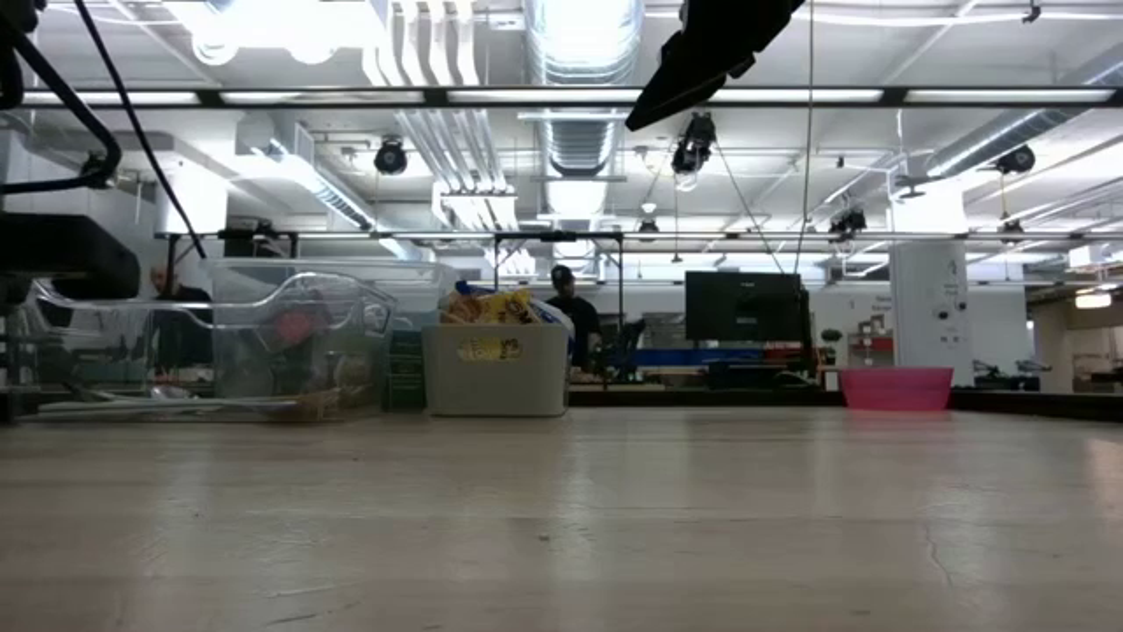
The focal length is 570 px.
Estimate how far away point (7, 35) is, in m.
0.244
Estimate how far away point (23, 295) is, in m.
0.320
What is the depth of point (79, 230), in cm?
25.2
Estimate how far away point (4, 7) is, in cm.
22.5
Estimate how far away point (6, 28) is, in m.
0.237
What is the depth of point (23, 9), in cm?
23.3
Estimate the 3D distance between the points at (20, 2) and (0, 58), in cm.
4.6
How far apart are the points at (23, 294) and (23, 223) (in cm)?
10.6
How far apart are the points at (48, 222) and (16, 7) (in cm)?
8.5
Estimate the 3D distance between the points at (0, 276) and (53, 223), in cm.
5.2
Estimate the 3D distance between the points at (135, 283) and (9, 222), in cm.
6.0
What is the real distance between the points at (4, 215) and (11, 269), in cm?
2.8
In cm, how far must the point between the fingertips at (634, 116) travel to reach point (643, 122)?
4.1
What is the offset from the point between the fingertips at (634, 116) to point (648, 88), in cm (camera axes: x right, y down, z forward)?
0.4, -0.4, -4.6
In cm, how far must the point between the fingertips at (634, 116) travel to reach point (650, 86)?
4.8
